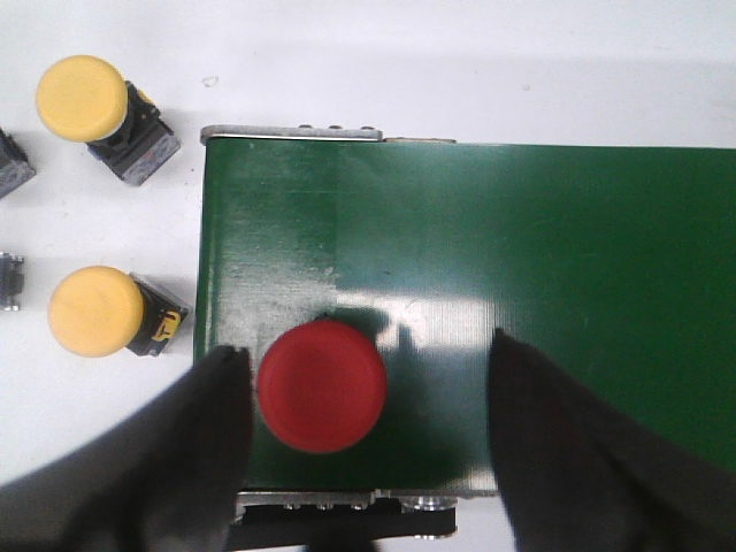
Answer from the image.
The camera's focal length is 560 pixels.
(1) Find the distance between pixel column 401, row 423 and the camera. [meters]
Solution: approx. 0.236 m
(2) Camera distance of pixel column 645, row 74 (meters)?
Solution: approx. 0.330 m
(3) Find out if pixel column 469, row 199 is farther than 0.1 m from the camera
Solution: yes
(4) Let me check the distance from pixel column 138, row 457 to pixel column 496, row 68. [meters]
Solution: approx. 0.305 m
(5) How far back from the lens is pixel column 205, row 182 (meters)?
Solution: approx. 0.251 m
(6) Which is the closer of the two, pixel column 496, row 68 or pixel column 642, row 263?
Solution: pixel column 642, row 263
